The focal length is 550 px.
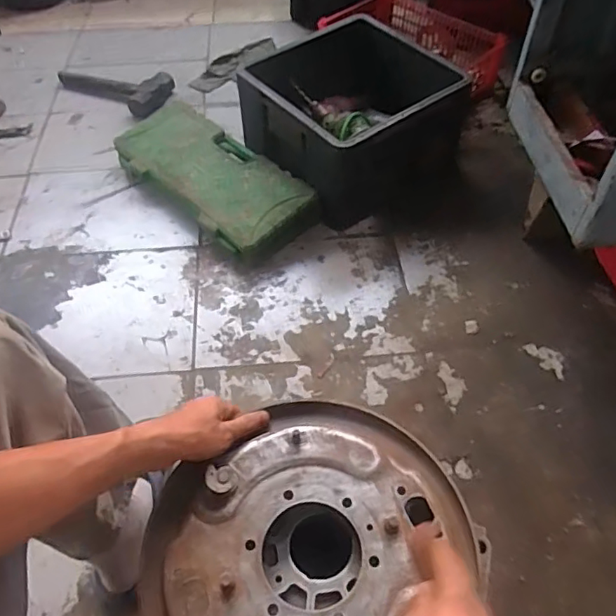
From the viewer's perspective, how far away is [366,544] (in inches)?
20.07

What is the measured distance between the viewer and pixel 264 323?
1013mm

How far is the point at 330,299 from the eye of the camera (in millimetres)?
1050

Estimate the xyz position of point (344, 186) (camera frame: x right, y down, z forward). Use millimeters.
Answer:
(72, -242, 1095)

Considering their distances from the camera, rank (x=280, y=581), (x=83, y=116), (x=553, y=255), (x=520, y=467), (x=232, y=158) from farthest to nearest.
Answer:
1. (x=83, y=116)
2. (x=232, y=158)
3. (x=553, y=255)
4. (x=520, y=467)
5. (x=280, y=581)

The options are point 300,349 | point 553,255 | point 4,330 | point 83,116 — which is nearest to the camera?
point 4,330

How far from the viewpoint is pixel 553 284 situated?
1.060 metres

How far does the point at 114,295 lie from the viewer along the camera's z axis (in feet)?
3.484

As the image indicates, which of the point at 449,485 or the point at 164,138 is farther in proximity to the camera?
the point at 164,138

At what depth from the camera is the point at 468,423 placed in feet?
2.900

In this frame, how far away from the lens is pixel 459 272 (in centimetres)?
108.3

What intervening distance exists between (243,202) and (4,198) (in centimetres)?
57.3

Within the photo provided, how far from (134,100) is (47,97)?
0.886 feet

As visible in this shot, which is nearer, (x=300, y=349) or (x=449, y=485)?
(x=449, y=485)

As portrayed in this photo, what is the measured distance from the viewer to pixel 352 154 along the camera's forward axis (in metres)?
1.042

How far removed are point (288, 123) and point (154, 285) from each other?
1.360 ft

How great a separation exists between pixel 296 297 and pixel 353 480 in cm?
55.7

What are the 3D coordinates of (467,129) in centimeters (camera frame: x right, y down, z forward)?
(39.8, -44.5, 136.5)

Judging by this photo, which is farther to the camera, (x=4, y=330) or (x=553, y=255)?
(x=553, y=255)

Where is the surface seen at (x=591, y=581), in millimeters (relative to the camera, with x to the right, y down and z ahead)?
(380, 366, 734)

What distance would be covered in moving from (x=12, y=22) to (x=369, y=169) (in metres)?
1.321

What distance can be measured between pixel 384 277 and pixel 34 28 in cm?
137.8

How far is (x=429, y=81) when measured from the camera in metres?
1.232
